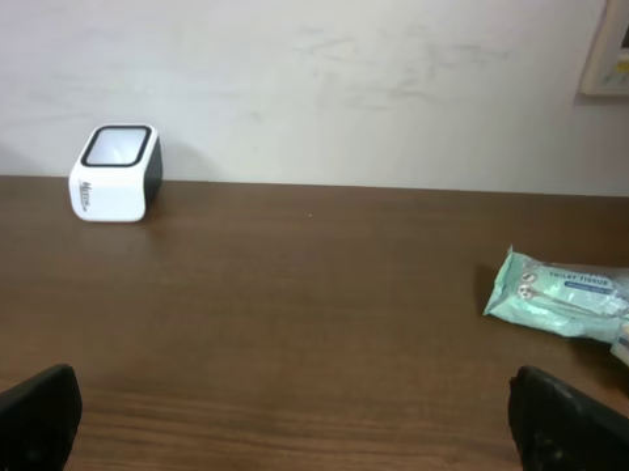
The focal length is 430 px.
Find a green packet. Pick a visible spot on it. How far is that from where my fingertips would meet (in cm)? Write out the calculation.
Where the fingertips would meet: at (287, 390), depth ≈ 9.5 cm
Green packet: at (568, 300), depth ≈ 34.3 cm
Forward = object depth − fingertip depth = 34.3 − 9.5 = 24.8 cm
Right of the fingertips ≈ 22.7 cm
Down from the fingertips ≈ 1.9 cm
Total distance = √(forward² + right² + down²) = √(24.8² + 22.7² + 1.9²) = 33.7 cm
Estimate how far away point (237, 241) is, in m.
0.49
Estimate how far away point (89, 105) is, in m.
0.60
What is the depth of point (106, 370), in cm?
31.9
